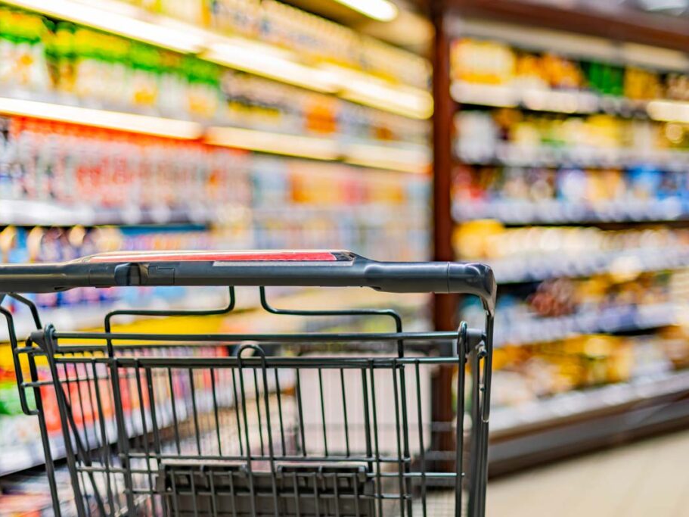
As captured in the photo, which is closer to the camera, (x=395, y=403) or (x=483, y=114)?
(x=395, y=403)

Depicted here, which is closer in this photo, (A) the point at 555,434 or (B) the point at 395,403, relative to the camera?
(B) the point at 395,403

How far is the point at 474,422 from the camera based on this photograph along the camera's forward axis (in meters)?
1.08

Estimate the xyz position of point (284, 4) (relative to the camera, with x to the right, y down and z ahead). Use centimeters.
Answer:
(-25, -107, 322)

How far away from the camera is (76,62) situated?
7.58ft

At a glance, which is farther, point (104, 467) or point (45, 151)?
point (45, 151)

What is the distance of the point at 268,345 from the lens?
167 cm

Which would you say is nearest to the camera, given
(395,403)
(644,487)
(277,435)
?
(395,403)

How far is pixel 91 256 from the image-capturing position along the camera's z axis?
1.04 meters

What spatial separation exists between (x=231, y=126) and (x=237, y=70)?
328 mm

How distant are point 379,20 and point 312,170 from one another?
2.53ft

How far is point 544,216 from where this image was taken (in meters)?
3.89

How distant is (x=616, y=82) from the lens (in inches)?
165

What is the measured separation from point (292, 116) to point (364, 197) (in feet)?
2.70

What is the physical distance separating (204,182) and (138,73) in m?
0.52

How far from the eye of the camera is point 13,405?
6.84 ft

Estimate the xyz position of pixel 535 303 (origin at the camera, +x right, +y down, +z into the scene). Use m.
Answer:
(1.00, 0.24, 3.99)

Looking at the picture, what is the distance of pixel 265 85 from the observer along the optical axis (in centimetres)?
316

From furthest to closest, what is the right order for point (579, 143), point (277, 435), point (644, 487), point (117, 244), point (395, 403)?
point (579, 143) > point (644, 487) > point (117, 244) > point (277, 435) > point (395, 403)

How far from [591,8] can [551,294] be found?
1.44 metres

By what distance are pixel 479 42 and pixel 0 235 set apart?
242 centimetres

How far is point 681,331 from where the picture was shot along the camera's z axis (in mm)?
4666

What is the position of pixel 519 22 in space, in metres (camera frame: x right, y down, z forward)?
(0.80, -1.08, 3.50)
